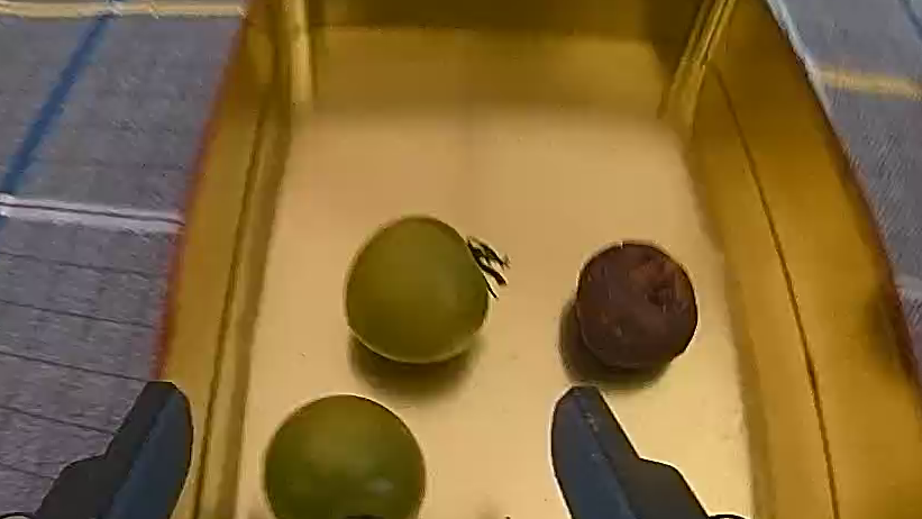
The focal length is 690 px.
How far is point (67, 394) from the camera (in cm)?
18.0
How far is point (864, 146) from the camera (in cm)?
22.9
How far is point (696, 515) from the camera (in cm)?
7.7
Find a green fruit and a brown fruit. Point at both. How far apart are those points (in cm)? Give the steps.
Green fruit: pixel (418, 298), depth ≈ 16.3 cm
Brown fruit: pixel (636, 298), depth ≈ 17.0 cm
Difference across the image ≈ 5.8 cm
Depth difference = 17.0 - 16.3 = 0.7 cm
Straight-line distance = √(difference across the image² + depth difference²) = √(5.8² + 0.7²) = 5.8 cm
